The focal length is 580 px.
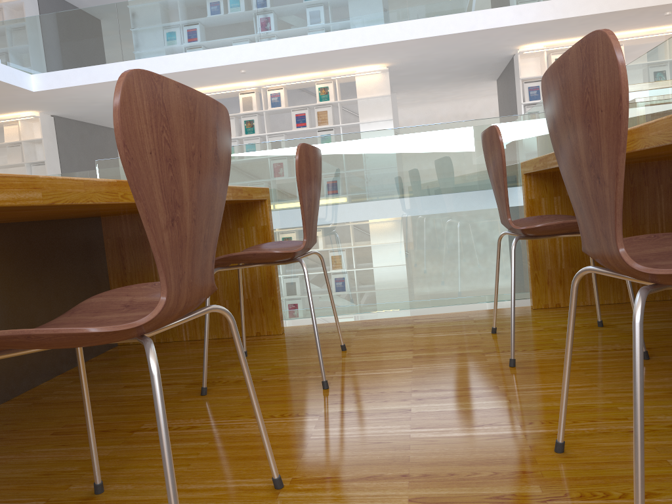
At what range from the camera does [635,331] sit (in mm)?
730

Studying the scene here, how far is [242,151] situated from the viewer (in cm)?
247

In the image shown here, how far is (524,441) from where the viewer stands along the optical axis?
118cm

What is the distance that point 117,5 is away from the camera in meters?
7.39

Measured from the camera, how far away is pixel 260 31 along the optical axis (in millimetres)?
7174

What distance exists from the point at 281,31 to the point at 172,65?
1.43 meters

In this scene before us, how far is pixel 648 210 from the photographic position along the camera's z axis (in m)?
2.30

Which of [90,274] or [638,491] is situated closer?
[638,491]

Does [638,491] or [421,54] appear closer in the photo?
[638,491]

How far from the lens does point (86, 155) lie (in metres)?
10.0

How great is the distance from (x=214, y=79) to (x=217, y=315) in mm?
6145

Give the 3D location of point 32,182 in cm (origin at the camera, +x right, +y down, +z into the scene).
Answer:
(-48, -11, 92)

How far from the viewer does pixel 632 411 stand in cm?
127

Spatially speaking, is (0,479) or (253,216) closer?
(0,479)

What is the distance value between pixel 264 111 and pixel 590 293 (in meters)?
6.67

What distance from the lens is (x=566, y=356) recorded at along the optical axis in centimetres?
106

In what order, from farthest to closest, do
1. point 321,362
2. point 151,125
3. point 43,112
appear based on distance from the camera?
1. point 43,112
2. point 321,362
3. point 151,125

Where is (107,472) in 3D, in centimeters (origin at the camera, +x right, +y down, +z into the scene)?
(-48, 46, 122)

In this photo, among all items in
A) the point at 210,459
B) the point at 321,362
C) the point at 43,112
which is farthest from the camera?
the point at 43,112

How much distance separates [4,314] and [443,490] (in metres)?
1.51

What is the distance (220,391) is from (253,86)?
23.3 ft

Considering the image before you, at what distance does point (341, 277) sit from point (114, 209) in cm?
116

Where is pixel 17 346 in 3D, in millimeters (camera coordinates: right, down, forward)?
(-391, 116, 714)
